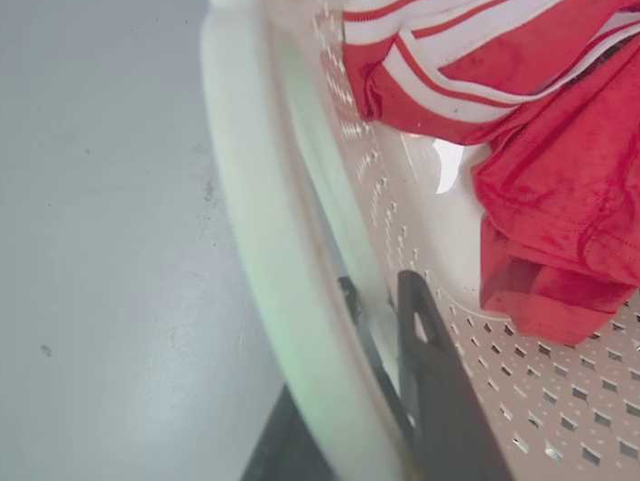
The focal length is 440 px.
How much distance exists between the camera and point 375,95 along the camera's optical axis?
0.243 meters

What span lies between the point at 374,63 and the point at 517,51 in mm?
76

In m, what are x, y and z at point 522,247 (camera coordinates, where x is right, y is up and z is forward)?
(0.119, -0.004, 0.247)

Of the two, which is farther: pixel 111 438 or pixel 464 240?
pixel 111 438

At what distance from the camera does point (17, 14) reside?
450mm

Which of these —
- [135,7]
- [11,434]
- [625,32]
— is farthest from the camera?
[11,434]

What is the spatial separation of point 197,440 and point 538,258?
0.456m

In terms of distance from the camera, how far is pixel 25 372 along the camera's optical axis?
520 millimetres

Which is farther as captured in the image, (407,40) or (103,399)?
(103,399)

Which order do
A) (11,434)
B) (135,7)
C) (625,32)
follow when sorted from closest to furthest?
(625,32) → (135,7) → (11,434)

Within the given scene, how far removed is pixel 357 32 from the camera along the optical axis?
0.228m

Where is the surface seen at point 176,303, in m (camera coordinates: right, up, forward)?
(-0.150, -0.067, 0.498)

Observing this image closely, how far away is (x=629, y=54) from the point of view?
8.87 inches

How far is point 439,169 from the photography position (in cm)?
26.5

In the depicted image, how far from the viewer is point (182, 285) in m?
0.493

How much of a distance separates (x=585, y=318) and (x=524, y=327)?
3.6 centimetres

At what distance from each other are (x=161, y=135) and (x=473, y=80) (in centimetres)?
32.9

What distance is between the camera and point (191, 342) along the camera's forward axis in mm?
508

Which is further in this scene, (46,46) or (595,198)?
(46,46)

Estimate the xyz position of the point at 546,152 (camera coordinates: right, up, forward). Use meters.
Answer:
(0.130, 0.051, 0.240)

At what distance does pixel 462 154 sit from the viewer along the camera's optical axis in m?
0.265

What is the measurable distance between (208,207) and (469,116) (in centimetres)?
30.7

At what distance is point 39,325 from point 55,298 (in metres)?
0.036
